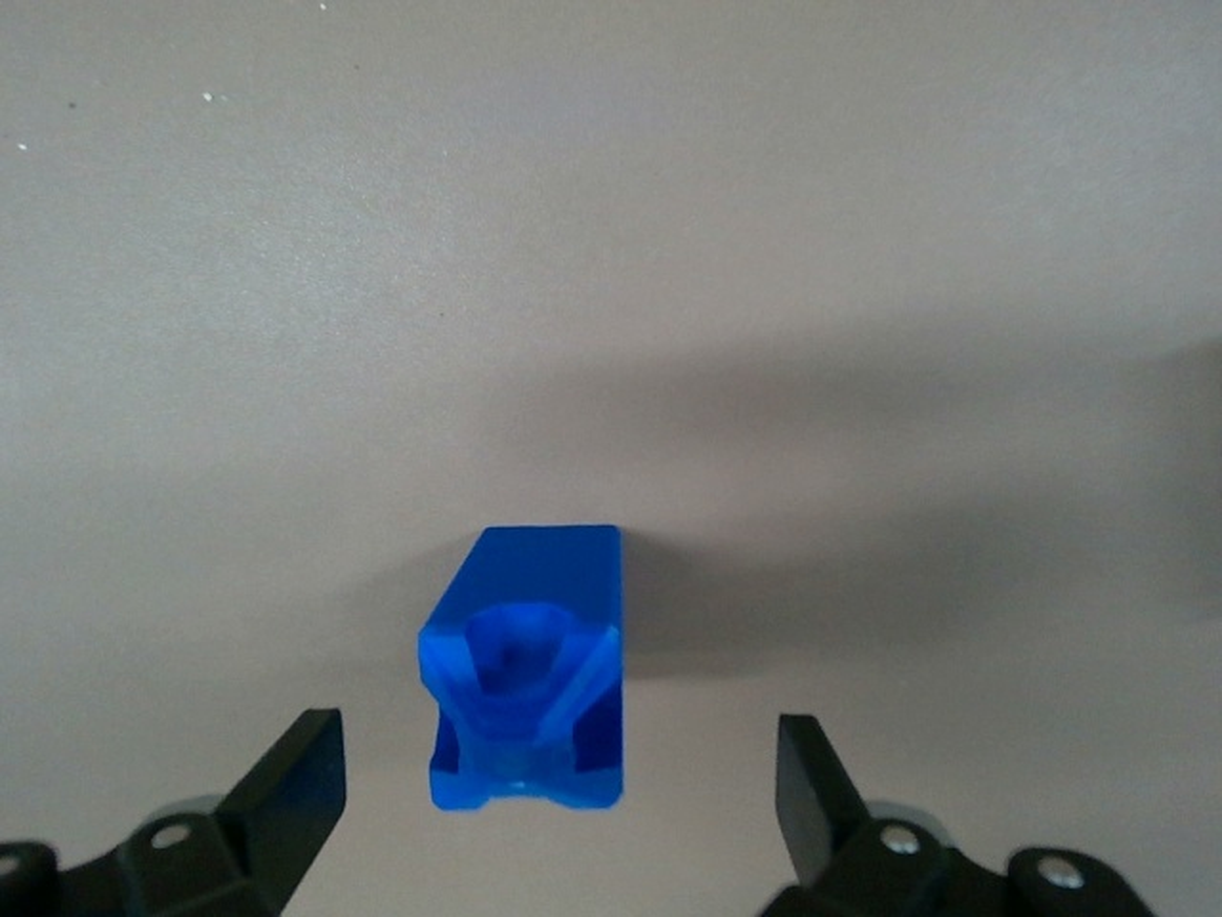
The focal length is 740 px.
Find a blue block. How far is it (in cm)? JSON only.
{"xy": [520, 648], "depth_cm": 16.8}
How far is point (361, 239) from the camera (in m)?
0.223
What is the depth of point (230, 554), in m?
0.243
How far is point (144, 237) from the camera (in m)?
0.223
